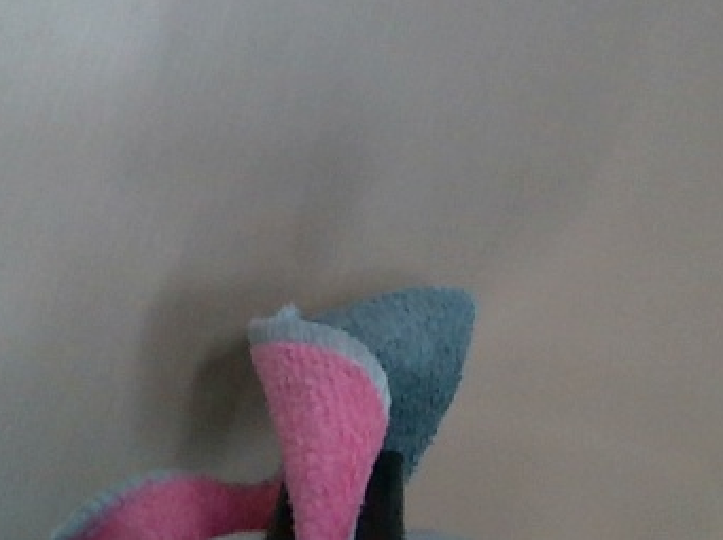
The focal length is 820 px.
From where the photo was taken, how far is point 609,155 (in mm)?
233

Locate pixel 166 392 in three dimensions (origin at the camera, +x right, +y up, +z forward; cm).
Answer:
(-4.9, -3.1, 21.3)

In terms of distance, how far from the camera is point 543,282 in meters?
0.236

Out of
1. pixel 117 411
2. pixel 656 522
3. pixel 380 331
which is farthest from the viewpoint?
pixel 656 522

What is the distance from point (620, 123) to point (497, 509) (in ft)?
0.392

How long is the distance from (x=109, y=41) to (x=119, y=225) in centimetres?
4.4

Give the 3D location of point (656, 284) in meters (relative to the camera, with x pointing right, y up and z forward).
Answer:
(0.090, -0.004, 0.247)

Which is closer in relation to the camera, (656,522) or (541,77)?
(541,77)

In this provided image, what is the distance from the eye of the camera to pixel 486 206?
0.226 m

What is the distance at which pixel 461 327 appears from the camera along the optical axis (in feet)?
0.675

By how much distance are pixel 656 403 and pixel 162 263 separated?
157mm

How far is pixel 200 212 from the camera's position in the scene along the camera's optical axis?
20.5cm

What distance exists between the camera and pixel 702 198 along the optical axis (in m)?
0.245

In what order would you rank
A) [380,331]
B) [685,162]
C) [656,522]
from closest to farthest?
[380,331]
[685,162]
[656,522]

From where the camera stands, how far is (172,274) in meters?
0.207

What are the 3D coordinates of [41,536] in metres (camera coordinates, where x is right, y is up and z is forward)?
(-0.079, -0.066, 0.214)

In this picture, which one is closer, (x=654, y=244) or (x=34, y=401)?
(x=34, y=401)

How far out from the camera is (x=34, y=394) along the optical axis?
0.205 meters

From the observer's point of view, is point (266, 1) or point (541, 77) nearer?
point (266, 1)

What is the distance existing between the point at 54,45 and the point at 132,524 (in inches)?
4.21

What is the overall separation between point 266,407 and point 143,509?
4.9 centimetres

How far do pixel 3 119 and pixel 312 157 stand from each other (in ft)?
0.238

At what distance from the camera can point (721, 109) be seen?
240 millimetres
